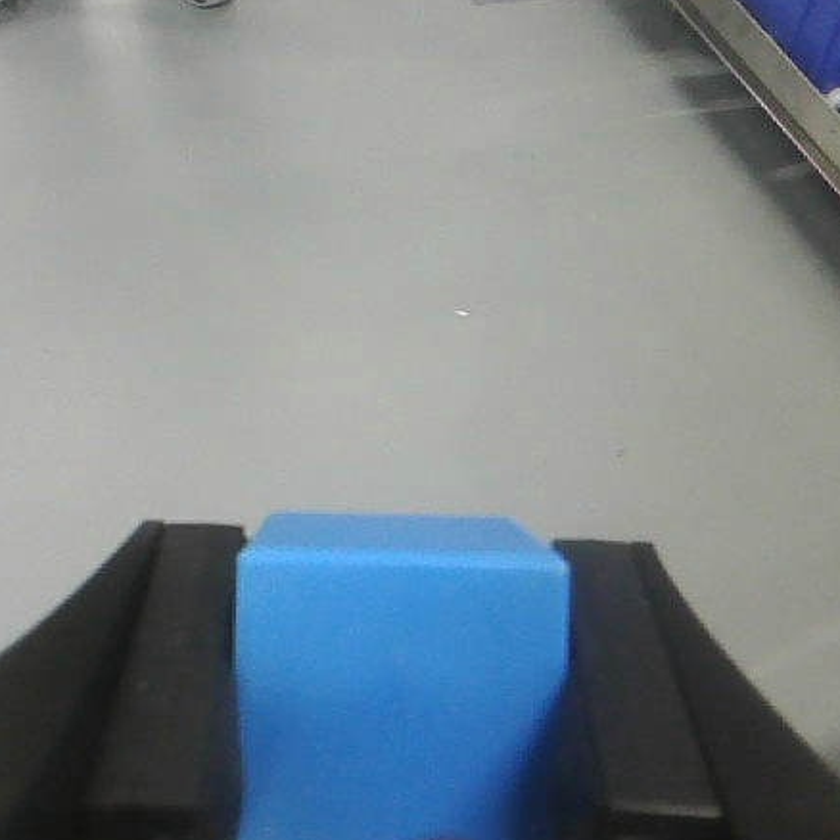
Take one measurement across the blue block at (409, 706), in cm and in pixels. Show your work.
True span ≈ 3.9 cm
Endpoints: (238, 703), (556, 710)
Span in the image = √((556 - 238)² + (710 - 703)²) = 318 px
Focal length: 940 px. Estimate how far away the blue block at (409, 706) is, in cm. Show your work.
Depth = focal length × true span / span in the image = 940 × 3.9 / 318 = 11.5 cm
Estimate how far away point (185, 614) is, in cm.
11.9
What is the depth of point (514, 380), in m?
1.327
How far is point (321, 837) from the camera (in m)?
0.124
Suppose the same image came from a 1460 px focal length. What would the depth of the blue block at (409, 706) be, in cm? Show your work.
Depth = focal length × true span / span in the image = 1460 × 3.9 / 318 = 17.9 cm
